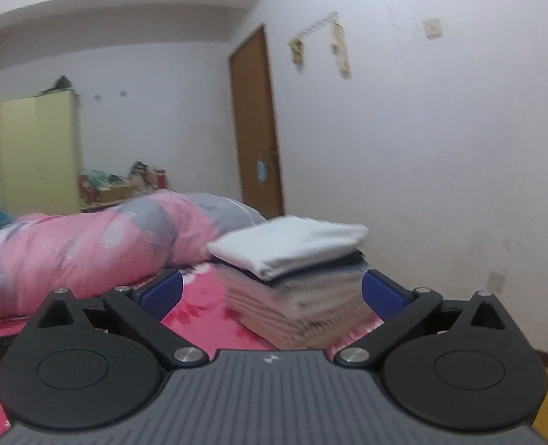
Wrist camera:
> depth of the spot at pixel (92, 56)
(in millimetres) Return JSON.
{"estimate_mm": 2079}
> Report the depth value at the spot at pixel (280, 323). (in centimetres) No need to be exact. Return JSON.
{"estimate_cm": 49}
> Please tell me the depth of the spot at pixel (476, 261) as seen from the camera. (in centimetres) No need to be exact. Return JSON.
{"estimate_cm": 100}
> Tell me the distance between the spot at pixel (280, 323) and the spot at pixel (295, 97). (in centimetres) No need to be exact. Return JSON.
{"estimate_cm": 178}
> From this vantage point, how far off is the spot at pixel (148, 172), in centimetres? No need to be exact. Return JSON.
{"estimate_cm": 248}
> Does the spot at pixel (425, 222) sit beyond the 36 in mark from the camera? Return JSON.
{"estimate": true}
